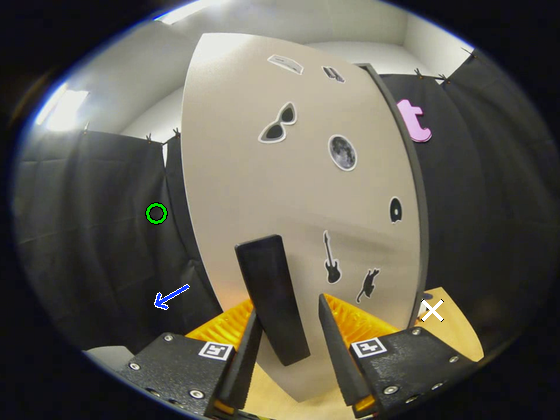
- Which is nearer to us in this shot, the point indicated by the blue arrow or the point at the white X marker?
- the point at the white X marker
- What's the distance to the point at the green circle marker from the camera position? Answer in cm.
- 99 centimetres
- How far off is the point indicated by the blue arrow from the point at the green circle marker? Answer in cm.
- 61 centimetres
